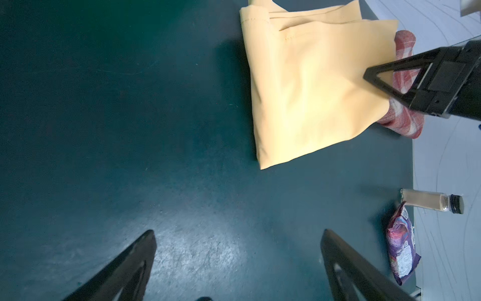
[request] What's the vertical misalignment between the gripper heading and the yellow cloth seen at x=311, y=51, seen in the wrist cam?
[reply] 3.6 inches up
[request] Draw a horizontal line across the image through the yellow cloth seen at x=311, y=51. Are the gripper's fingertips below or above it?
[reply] Below
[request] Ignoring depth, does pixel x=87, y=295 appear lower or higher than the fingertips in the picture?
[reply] Lower
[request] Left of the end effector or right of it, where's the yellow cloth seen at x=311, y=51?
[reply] Right
